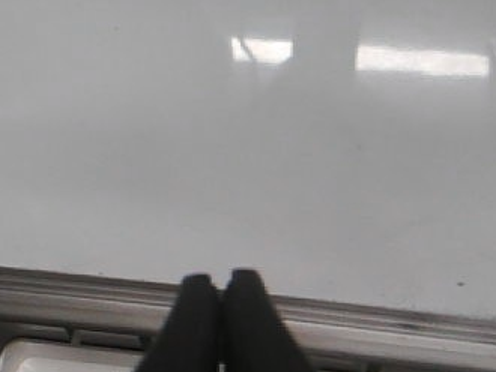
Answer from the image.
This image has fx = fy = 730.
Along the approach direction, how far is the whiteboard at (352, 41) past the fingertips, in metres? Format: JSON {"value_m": 0.133}
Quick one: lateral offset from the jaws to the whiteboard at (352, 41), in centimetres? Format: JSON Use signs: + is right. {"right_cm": 4.3}
